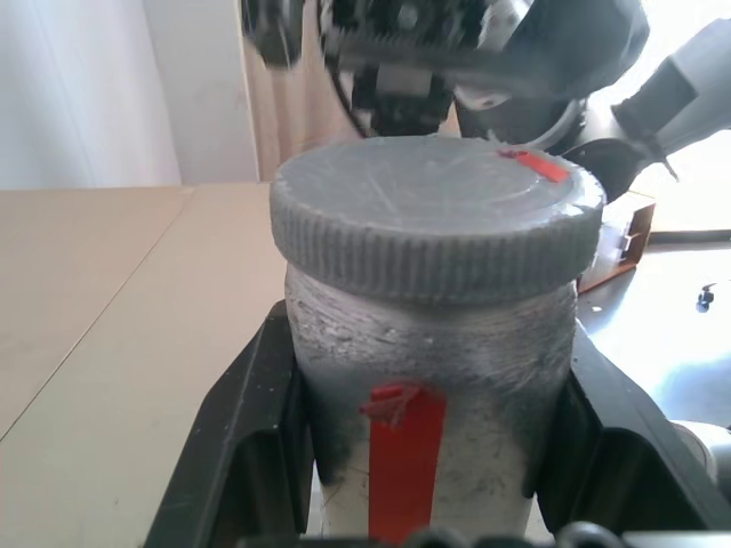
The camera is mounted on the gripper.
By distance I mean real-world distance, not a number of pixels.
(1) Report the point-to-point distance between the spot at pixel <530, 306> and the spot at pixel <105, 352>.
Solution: Just about 36.5 centimeters.
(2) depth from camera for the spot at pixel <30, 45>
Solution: Close to 80.1 centimeters.
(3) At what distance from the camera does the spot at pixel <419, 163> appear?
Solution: Estimated at 6.9 centimeters.
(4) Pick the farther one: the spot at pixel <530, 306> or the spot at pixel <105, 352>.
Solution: The spot at pixel <105, 352> is deeper.
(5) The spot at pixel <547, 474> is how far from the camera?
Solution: The camera is 7.1 centimeters from the spot at pixel <547, 474>.
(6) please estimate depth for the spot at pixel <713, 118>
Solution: Its depth is about 26.8 centimeters.
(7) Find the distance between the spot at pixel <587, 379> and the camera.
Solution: 6.5 centimeters, roughly.
